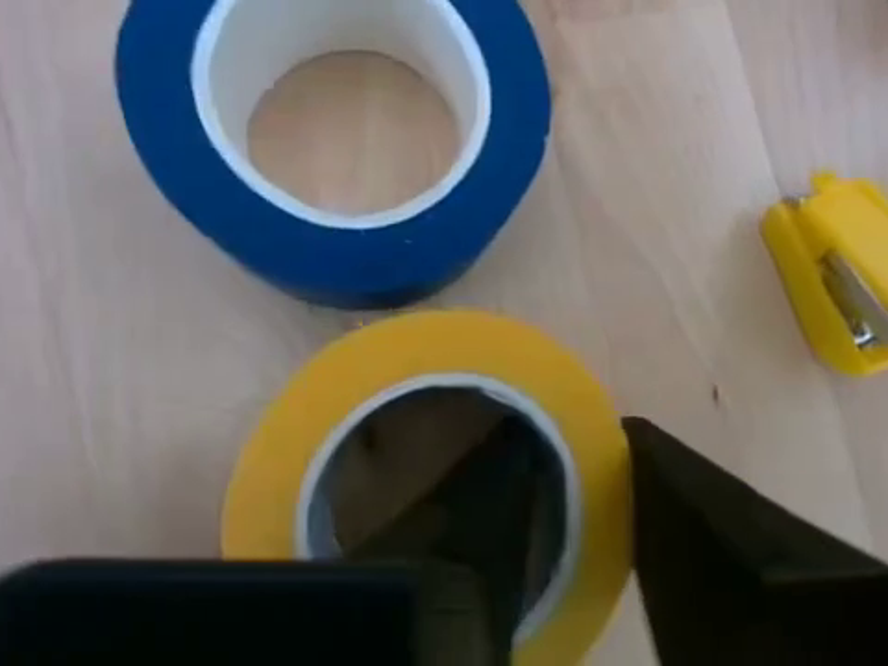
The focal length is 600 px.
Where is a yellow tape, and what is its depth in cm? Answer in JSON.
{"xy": [426, 343], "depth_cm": 8.9}
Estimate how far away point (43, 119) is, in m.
0.104
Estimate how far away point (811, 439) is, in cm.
13.1
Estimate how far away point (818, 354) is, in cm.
13.2
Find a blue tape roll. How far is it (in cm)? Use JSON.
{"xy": [208, 52], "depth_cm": 8.7}
